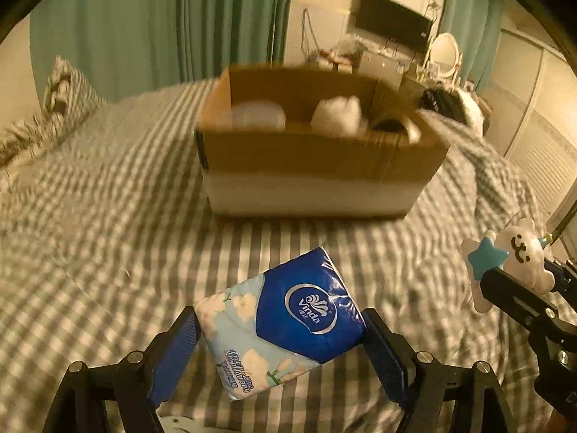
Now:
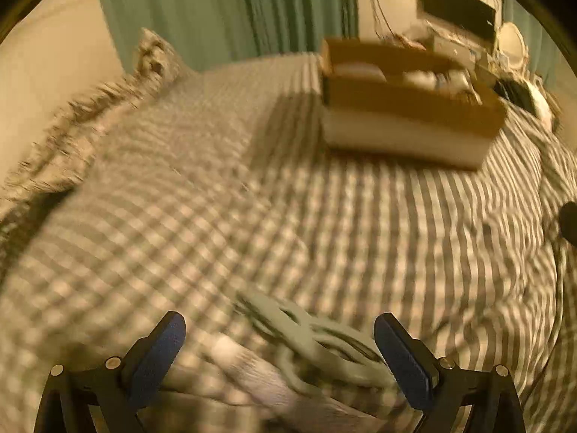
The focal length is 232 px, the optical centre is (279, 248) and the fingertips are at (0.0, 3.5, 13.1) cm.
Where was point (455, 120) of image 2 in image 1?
[378, 168]
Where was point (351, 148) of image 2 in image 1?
[243, 215]
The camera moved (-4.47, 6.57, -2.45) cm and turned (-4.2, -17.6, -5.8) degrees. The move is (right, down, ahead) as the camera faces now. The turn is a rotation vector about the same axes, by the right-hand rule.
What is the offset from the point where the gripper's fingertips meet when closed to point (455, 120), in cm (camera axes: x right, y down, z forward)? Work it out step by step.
Same point in image 1: (378, 168)
Lens distortion: too large to triangulate
Depth by eye ≈ 15.6 cm
Right of the camera ≈ 18.0 cm
Down from the camera ≈ -13.1 cm
From the fingertips = (right, down, depth) - fingertips = (18.0, -13.1, 15.6) - (0.0, 3.5, 13.1) = (18.0, -16.6, 2.5) cm
Is that point where the fingertips would close? no
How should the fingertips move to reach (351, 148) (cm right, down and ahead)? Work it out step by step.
Same point in image 1: (243, 215)
Lens distortion: too large to triangulate
Depth by eye ≈ 23.6 cm
Right of the camera ≈ 8.2 cm
Down from the camera ≈ -11.4 cm
From the fingertips = (right, down, depth) - fingertips = (8.2, -11.4, 23.6) - (0.0, 3.5, 13.1) = (8.2, -14.9, 10.5) cm
Is that point where the fingertips would close? no
